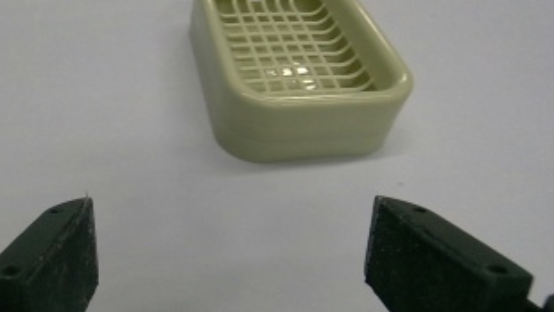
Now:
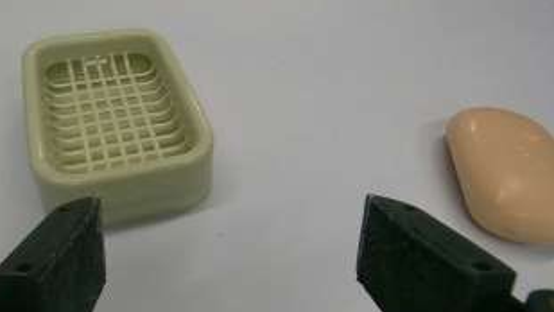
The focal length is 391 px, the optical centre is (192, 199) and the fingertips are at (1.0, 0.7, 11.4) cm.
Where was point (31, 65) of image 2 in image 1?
out of view
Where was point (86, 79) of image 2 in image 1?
[252, 12]
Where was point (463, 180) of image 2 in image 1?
out of view
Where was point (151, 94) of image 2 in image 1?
[322, 33]
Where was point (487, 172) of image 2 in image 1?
out of view
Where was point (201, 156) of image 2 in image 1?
[401, 95]
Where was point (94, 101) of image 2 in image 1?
[263, 34]
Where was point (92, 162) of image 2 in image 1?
[272, 91]
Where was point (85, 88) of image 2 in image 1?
[251, 21]
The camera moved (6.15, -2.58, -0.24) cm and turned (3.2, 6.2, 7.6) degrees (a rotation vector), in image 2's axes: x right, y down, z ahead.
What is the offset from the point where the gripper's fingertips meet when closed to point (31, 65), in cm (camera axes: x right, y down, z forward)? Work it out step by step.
Same point in image 1: out of view, so can't triangulate
Depth by eye ≈ 21.7 cm
Right of the camera = (x - centre x) * depth / focal length = (31 - 192) * 21.7 / 391 = -8.9 cm
Down from the camera = (y - centre y) * depth / focal length = (65 - 199) * 21.7 / 391 = -7.4 cm
From the fingertips = (right, down, depth) - fingertips = (-8.9, -7.4, 21.7) - (1.0, 0.7, 11.4) = (-9.9, -8.1, 10.3) cm
Would the fingertips close on that exact spot? no
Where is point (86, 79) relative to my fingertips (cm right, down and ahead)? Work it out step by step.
Same point in image 1: (252, 12)
Lens distortion: small
Corrected for the turn = (252, 12) rotated by (-3.2, -6.2, -7.6) degrees = (185, 36)
Disparity in x = 185 - 86 = 99 px
Pixels from centre = 185 - 192 = -7 px
Depth = (focal length * move right - pixels from centre * move ahead) / disparity = (391 * 6.15 - (-7) * (-0.24)) / 99 = (2404.65 - 1.68) / 99 = 2402.97 / 99 = 24.3 cm
Right of the camera = (x - centre x) * depth / focal length = (86 - 192) * 24.3 / 391 = -6.6 cm
Down from the camera = (y - centre y) * depth / focal length = (79 - 199) * 24.3 / 391 = -7.5 cm
From the fingertips = (right, down, depth) - fingertips = (-6.6, -7.5, 24.3) - (1.0, 0.7, 11.4) = (-7.6, -8.2, 12.9) cm
Would the fingertips close on that exact spot? no
